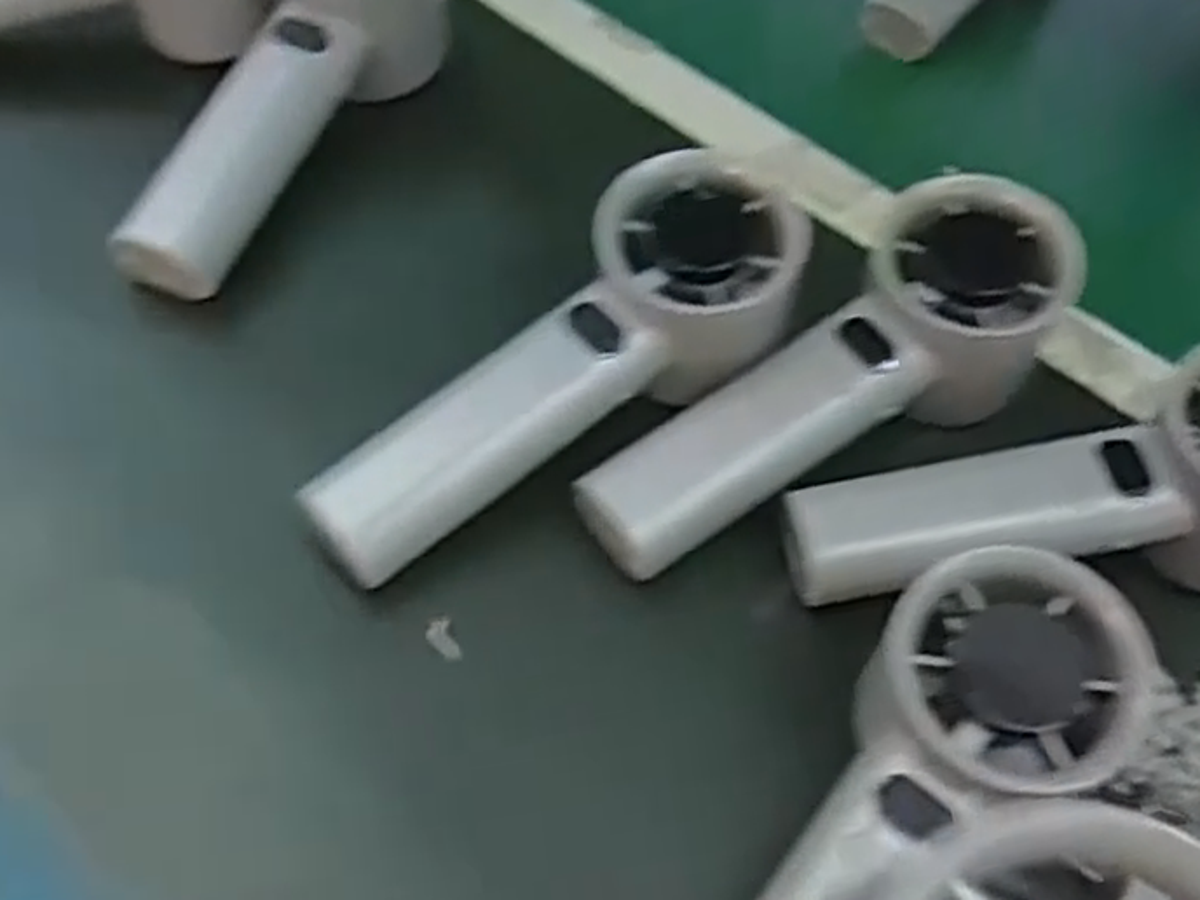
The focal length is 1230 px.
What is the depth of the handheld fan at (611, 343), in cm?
34.7
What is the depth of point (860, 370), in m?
0.334
